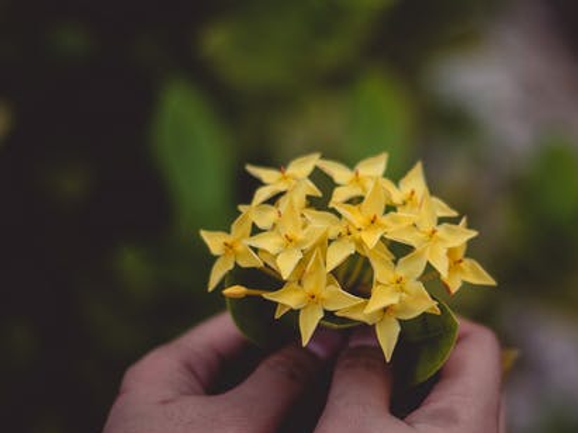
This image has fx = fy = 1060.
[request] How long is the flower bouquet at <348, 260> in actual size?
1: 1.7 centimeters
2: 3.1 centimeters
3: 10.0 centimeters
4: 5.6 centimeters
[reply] 3: 10.0 centimeters
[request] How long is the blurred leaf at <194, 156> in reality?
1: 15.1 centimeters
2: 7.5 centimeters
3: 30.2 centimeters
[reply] 2: 7.5 centimeters
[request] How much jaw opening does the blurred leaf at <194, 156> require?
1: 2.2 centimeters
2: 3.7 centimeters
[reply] 2: 3.7 centimeters
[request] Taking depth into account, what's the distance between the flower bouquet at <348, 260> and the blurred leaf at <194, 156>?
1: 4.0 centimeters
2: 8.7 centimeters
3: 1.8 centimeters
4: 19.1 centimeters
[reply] 4: 19.1 centimeters
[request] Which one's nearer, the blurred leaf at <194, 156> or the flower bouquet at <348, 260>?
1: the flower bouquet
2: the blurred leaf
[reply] 1: the flower bouquet
